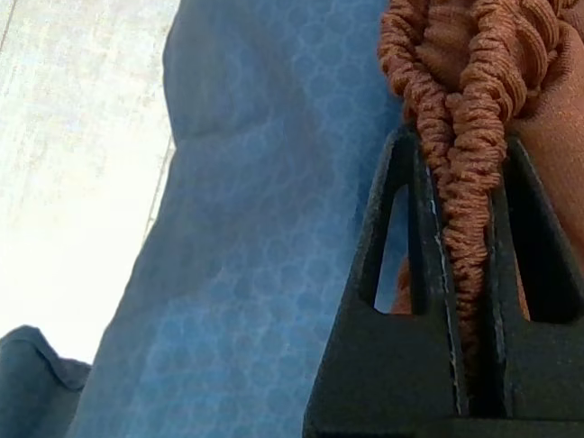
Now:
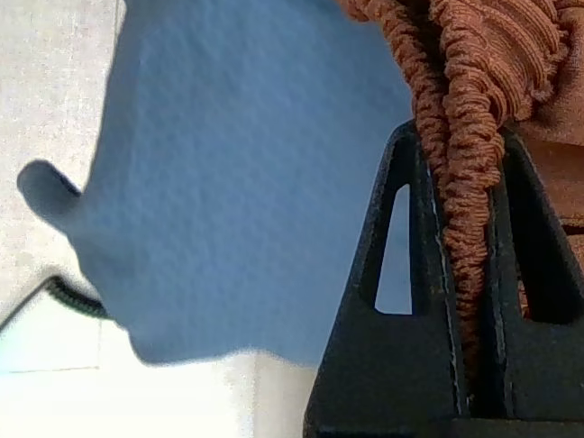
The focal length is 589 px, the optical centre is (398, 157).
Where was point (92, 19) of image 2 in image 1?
[157, 90]
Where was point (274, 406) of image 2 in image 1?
out of view
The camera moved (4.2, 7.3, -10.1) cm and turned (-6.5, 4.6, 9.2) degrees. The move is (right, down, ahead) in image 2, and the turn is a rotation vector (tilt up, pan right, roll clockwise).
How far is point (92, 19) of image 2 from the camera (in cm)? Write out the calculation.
Same point in image 1: (157, 90)
Lens distortion: small
Corrected for the turn = (157, 90) rotated by (6.5, -4.6, -9.2) degrees = (82, 63)
Parallax in y = 63 - 19 = 44 px
Pixels from centre = 63 - 157 = -94 px
Depth = (focal length * move down - pixels from centre * move ahead) / parallax = (589 * 7.3 - (-94) * (-10.1)) / 44 = (4299.7 - 949.4) / 44 = 3350.3 / 44 = 76.1 cm
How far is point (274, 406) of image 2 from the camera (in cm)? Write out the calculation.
Same point in image 1: out of view, so can't triangulate
Depth by eye: about 85.2 cm
